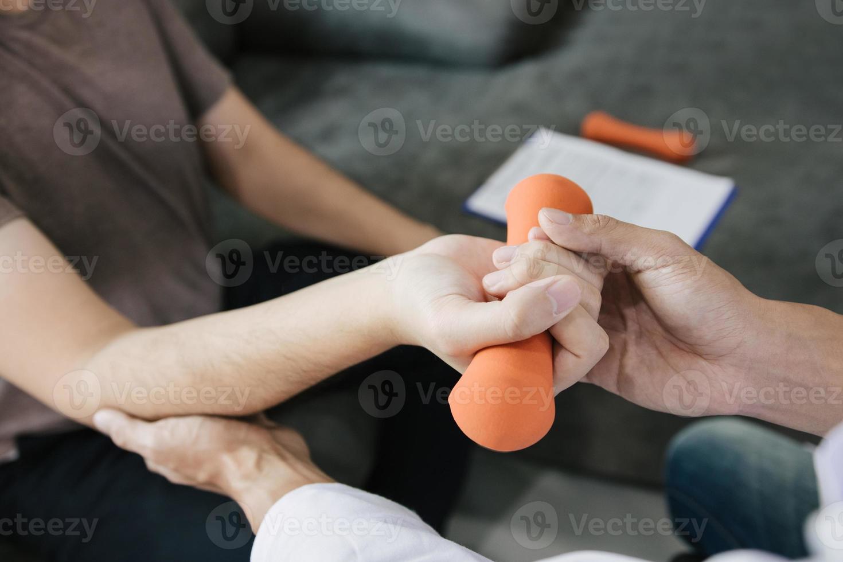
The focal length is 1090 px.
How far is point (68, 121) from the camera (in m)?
0.94
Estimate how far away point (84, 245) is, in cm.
95.1
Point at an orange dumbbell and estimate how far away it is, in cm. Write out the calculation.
Position in the image: (521, 366)
Endpoints: (496, 449), (549, 174)
Span in the image = sqrt((549 - 496)**2 + (449 - 174)**2) = 280 px
Physical span ~ 17.5 cm
Distance from the camera = focal length * physical span / span in the image = 1090 * 17.5 / 280 = 68.1 cm
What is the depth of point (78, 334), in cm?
84.4
